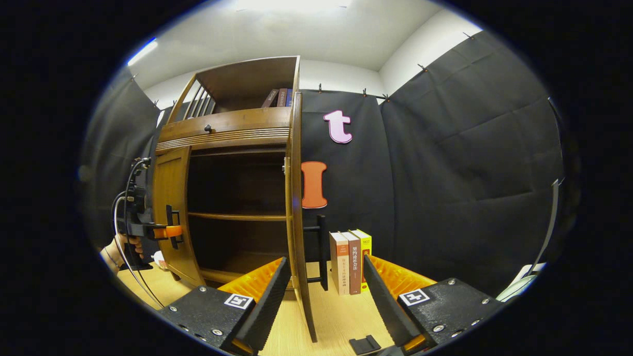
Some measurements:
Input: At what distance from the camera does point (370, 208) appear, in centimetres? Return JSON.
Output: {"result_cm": 86.1}
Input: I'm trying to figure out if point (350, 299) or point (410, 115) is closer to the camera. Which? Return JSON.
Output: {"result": "point (350, 299)"}
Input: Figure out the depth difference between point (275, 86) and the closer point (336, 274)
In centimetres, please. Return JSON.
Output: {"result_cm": 29.2}
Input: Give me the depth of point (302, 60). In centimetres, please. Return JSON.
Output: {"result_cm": 153.2}
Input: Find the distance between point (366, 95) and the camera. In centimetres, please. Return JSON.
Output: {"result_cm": 109.2}
